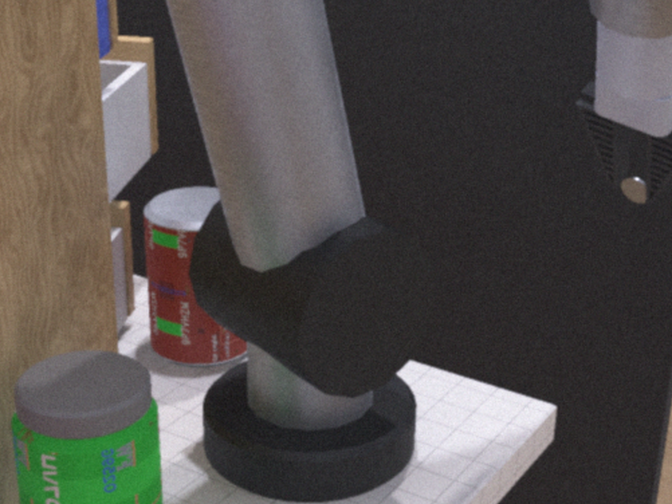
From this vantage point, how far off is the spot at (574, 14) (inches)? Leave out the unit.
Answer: 38.3
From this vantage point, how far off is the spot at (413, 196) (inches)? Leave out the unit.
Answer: 44.0
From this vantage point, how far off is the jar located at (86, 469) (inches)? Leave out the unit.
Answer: 22.8
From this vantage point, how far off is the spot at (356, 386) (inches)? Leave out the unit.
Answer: 27.1
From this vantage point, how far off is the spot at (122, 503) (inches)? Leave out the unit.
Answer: 23.4
